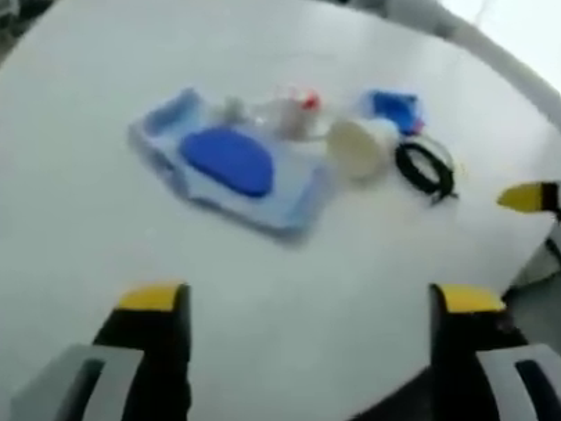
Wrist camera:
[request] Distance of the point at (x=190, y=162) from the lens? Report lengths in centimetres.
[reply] 28.4 centimetres.
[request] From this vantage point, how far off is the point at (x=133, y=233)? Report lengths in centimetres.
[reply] 23.1 centimetres.
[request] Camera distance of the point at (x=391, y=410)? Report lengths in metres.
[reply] 0.187 metres.
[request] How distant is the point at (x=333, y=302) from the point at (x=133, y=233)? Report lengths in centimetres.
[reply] 17.9 centimetres.
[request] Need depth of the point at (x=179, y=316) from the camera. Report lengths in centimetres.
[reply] 9.4 centimetres.
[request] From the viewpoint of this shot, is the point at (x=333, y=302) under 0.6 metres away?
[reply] Yes.
